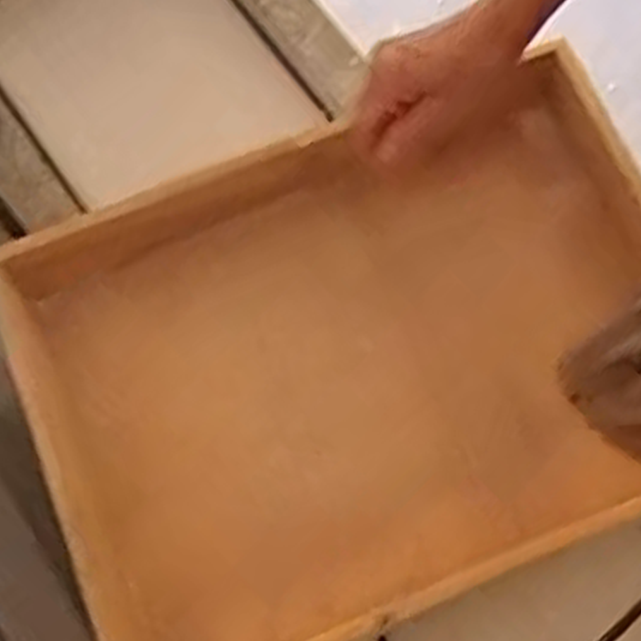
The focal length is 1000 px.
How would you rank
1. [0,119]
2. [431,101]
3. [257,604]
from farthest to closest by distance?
[0,119] > [257,604] > [431,101]

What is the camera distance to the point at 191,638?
78.3 cm

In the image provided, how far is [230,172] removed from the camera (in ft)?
2.802

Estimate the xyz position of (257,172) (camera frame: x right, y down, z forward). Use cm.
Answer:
(-5.2, -12.5, 86.5)

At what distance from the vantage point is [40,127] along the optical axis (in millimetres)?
1032

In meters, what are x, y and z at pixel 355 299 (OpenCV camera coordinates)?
(0.031, -0.018, 0.879)

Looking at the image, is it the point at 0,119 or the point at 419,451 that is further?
the point at 0,119

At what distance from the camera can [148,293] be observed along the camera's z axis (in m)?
0.884

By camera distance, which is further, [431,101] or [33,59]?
[33,59]

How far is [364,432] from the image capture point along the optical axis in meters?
0.856

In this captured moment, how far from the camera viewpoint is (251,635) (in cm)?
79.1

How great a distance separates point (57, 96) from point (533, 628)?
2.263 ft

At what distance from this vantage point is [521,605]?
819mm

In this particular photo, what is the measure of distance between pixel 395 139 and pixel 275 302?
20.0 cm

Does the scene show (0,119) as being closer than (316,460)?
No

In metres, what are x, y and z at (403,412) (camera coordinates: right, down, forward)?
(0.072, 0.079, 0.860)

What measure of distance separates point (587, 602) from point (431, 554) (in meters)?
0.140

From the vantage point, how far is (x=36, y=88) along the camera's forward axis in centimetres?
102.4

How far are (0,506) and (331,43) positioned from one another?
765 mm

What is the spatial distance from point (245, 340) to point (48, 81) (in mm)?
368

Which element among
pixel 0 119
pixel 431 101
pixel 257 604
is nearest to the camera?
pixel 431 101

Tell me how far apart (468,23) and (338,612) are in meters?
0.460

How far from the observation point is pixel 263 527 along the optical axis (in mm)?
828
